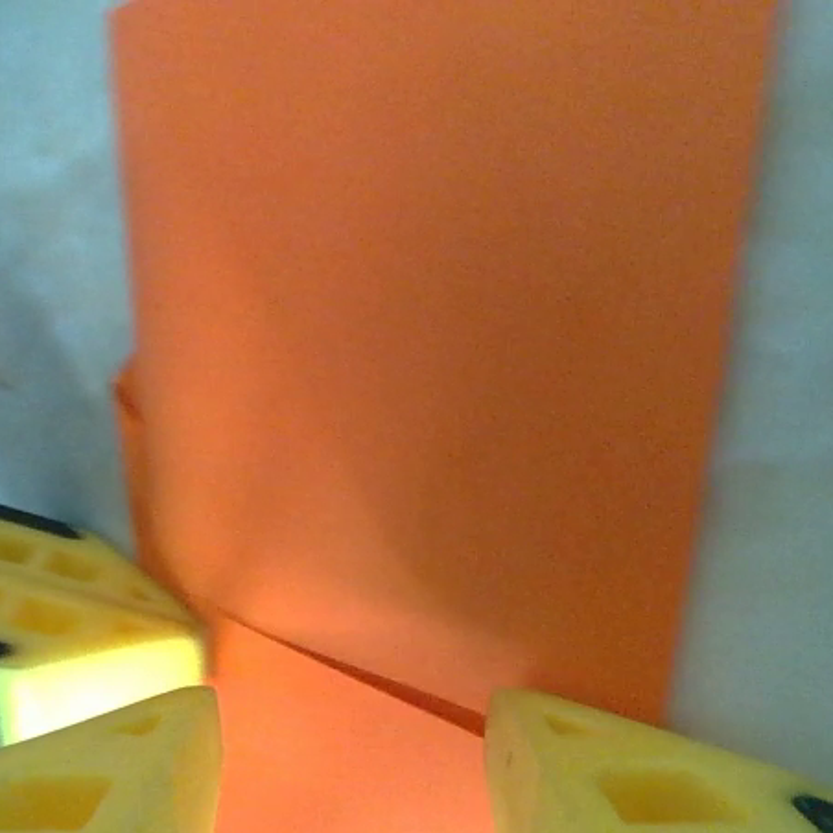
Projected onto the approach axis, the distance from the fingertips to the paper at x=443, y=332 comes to 2 cm.
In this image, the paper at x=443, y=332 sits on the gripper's right.
